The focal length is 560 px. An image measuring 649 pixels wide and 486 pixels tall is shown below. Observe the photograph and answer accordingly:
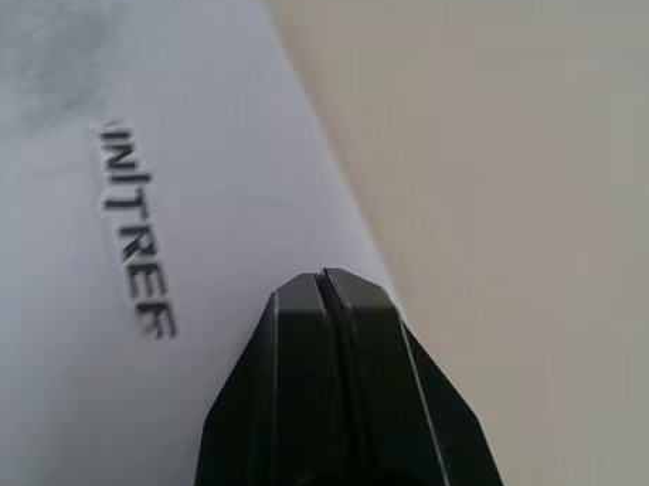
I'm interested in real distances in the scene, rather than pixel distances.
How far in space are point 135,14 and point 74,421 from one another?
92 mm

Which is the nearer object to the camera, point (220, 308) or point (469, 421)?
point (469, 421)

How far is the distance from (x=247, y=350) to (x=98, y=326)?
1.43 inches

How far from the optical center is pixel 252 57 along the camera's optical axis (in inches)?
4.84

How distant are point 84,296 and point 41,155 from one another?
33 mm

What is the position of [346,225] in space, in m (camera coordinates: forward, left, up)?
(0.106, -0.004, 0.003)

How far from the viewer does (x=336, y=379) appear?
0.213ft

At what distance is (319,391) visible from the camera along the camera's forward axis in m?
0.062

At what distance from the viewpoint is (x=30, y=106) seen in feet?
0.374

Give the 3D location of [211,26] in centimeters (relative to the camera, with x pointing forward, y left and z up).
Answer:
(12.6, 2.6, 4.9)

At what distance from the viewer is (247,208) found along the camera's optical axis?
105 millimetres

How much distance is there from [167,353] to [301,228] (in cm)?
3.2

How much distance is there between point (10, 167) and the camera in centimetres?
10.7

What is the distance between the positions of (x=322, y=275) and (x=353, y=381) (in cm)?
2.6

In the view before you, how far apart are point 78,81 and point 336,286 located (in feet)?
0.259

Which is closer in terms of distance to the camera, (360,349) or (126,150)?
(360,349)

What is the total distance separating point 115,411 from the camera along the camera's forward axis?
0.087m

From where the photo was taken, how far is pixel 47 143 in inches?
4.35

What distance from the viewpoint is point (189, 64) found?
0.121m

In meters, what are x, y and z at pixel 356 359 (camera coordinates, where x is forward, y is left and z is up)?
(0.066, -0.004, -0.014)

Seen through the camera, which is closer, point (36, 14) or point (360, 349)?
point (360, 349)
